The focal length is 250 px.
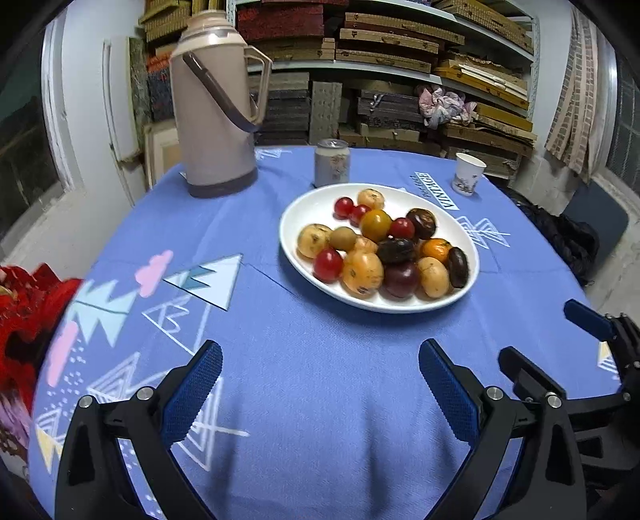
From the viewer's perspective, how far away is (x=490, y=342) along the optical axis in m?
0.219

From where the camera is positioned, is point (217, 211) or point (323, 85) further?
point (323, 85)

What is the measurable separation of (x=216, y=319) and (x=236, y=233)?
151 millimetres

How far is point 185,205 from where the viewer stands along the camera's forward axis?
0.411 meters

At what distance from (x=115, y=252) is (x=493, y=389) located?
1.569 feet

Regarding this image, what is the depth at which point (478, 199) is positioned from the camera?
46.7 cm

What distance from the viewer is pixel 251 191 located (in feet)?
1.450

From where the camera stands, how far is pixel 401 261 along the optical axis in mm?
233

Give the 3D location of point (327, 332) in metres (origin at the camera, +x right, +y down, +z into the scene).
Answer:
(0.006, 0.058, 0.234)

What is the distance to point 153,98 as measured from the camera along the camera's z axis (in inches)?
38.71

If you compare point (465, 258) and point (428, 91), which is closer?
point (465, 258)

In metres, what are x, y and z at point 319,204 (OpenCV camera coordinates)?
(-0.002, -0.101, 0.360)

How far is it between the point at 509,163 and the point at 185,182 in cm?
177.4

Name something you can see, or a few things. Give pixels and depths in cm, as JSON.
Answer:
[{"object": "tall beige thermos", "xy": [214, 108], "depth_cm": 31.5}, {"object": "drink can", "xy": [331, 162], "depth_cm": 39.3}, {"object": "white plate", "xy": [298, 208], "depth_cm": 33.2}, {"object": "paper cup", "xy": [467, 174], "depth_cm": 43.7}]

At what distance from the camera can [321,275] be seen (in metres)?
0.253

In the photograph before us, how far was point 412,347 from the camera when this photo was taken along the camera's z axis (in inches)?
8.69

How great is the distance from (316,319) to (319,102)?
1328mm

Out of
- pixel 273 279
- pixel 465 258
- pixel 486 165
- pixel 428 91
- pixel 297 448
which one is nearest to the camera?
pixel 297 448
